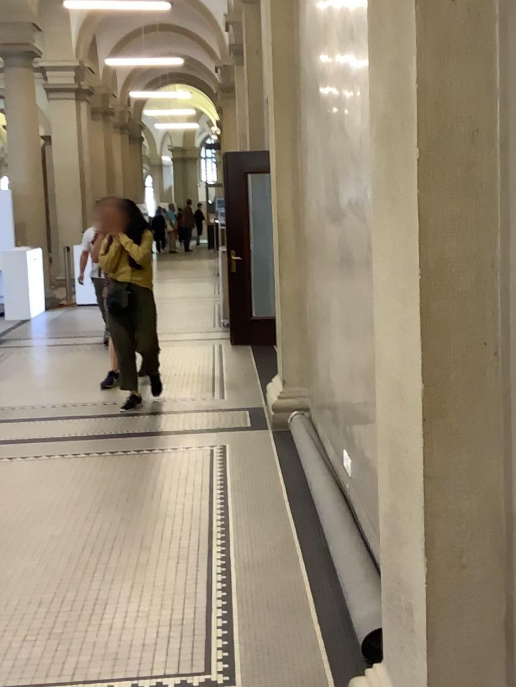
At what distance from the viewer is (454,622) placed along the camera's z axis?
1.94 m

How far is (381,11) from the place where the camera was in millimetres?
2009

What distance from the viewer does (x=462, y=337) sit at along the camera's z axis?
184 centimetres

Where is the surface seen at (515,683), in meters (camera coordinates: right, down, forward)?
(0.55, 0.73, 1.89)

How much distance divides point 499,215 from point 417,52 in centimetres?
38

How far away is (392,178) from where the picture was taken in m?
2.03

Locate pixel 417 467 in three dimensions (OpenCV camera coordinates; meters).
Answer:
(0.35, 0.27, 1.93)

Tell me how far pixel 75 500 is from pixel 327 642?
2.00 meters

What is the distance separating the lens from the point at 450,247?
5.92 feet

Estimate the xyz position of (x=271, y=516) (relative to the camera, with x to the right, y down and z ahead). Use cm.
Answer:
(7, 87, 443)

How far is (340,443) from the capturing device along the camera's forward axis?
4.37m

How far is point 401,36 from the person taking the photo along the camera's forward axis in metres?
1.88

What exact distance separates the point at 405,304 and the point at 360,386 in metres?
1.68

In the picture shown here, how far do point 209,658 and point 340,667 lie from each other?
1.49ft

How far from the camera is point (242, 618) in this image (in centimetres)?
338

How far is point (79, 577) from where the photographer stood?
3787mm
